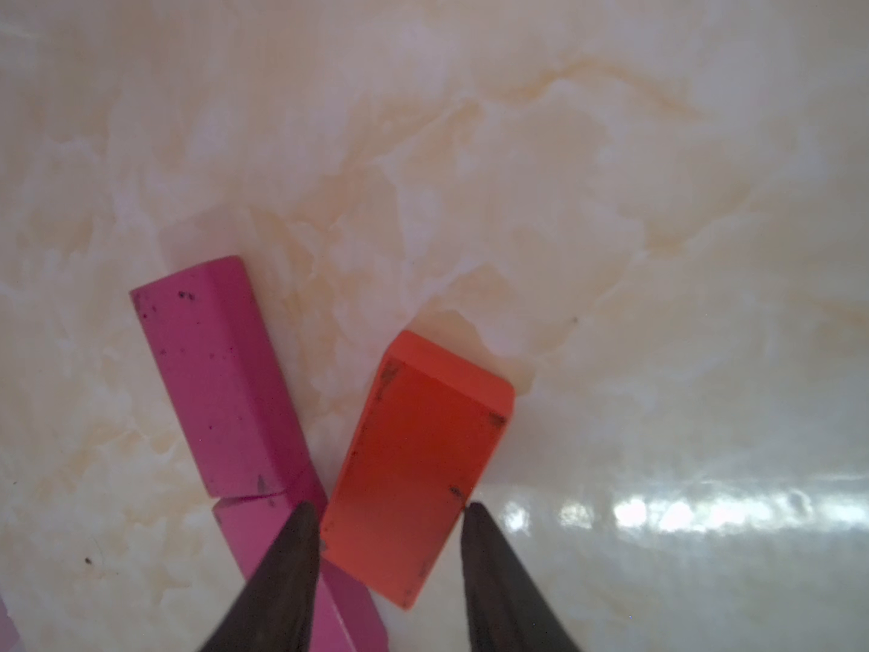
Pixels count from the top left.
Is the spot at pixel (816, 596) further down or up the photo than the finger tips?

down

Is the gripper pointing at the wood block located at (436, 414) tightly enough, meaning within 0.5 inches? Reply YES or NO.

NO

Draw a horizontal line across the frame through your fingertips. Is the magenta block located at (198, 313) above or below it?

above

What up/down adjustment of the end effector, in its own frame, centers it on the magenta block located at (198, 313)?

up: 1.5 inches

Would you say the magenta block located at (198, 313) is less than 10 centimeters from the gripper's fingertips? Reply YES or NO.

YES

